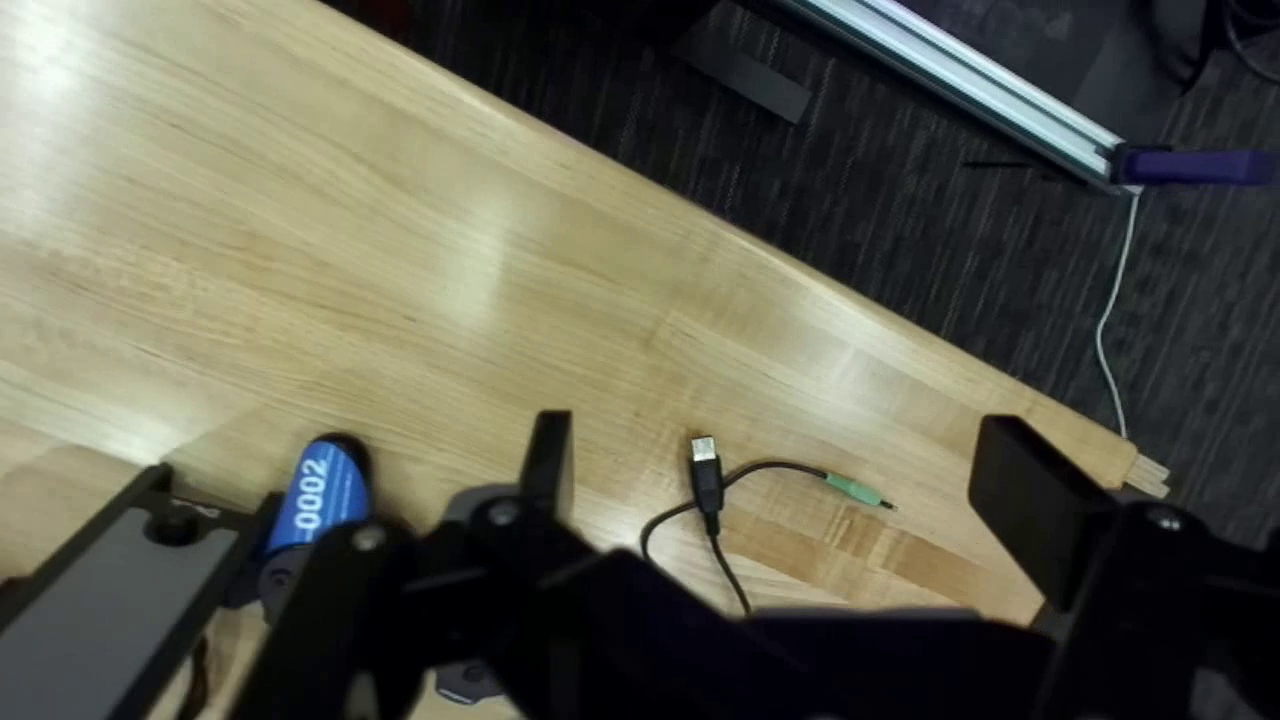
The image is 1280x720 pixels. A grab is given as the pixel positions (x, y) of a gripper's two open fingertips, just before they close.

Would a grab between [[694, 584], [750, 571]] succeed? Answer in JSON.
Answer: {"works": false, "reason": "off_balance"}

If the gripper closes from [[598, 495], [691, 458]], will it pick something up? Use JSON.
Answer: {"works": false, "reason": "finger_hits_object"}

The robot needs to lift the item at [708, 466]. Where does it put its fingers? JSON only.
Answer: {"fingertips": [[681, 525], [739, 510]]}

